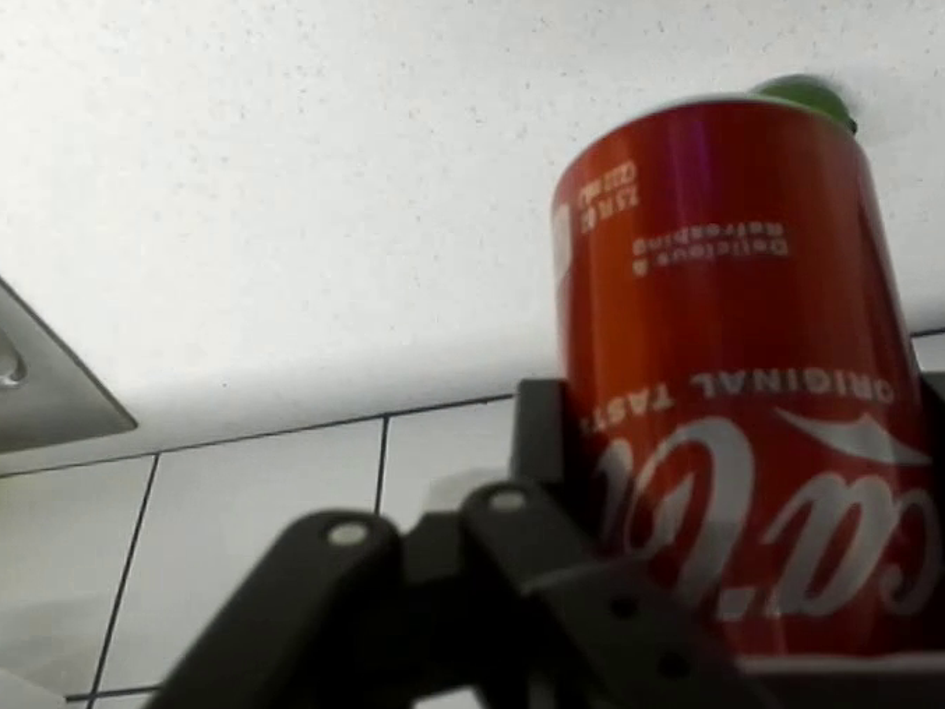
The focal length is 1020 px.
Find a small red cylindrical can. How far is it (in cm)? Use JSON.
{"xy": [747, 363], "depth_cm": 14.0}
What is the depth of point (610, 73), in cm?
56.0
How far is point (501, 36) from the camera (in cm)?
54.1
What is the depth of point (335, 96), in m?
0.572
